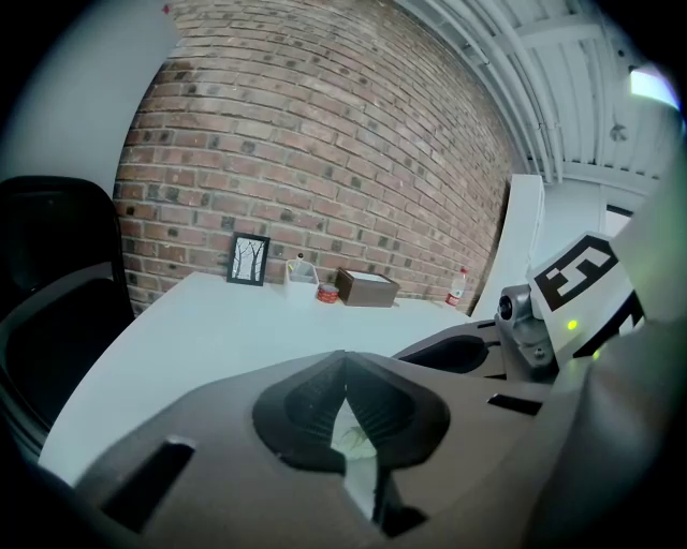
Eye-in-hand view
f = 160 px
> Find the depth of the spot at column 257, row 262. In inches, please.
Maybe 18.1 in.
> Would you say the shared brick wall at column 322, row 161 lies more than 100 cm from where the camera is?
no
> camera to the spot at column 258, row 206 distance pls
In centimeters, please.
Close to 43.5 cm.
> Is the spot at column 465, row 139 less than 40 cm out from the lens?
no
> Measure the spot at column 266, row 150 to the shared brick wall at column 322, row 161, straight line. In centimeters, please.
roughly 17.6 cm
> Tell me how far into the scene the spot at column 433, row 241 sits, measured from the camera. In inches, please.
The camera is 30.0 in from the spot at column 433, row 241.
